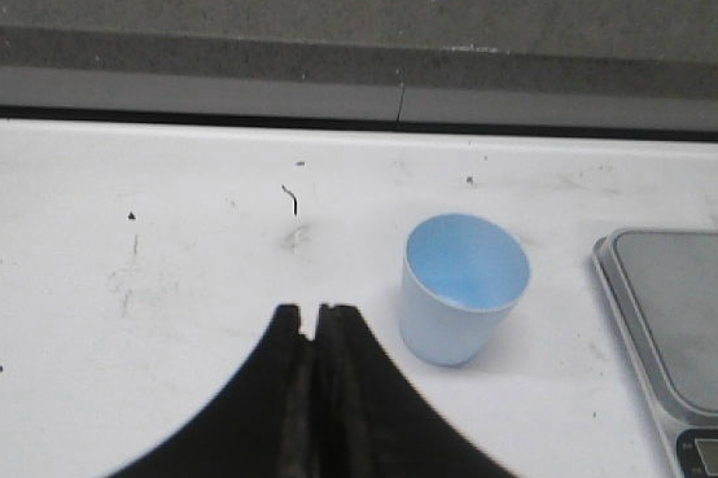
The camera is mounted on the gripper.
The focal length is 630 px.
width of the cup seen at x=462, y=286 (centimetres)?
7.0 cm
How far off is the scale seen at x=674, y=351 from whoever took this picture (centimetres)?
39.9 cm
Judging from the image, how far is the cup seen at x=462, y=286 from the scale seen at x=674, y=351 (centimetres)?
13.5 cm
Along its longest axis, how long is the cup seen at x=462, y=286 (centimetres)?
10.0 cm
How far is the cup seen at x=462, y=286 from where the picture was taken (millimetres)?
449 mm
